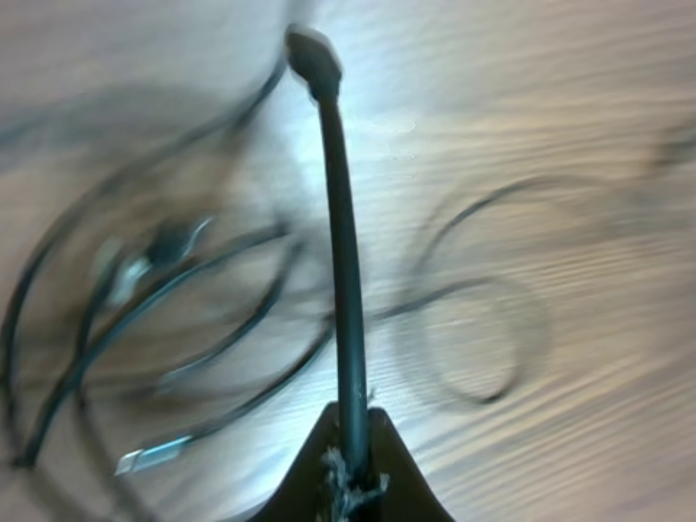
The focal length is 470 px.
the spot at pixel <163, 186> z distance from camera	0.218 meters
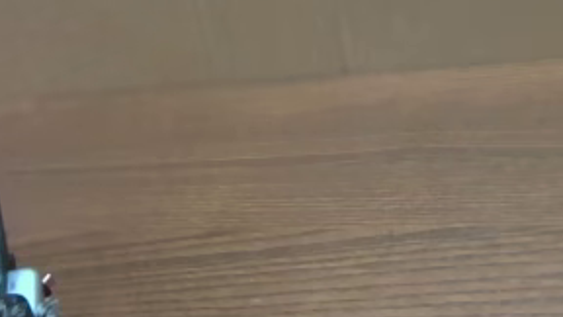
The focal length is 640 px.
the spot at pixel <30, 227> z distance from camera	0.526 meters
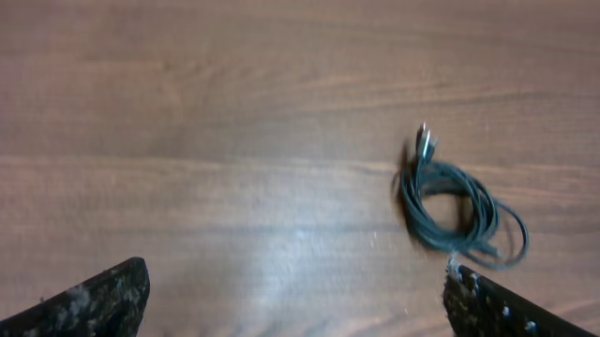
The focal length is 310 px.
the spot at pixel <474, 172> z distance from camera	0.377 meters
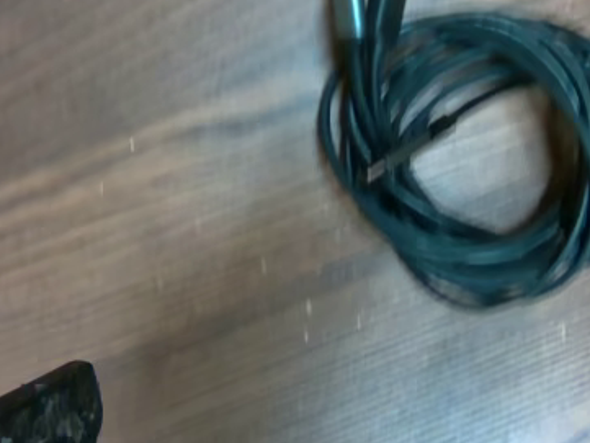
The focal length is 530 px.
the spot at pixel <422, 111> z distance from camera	0.190 meters
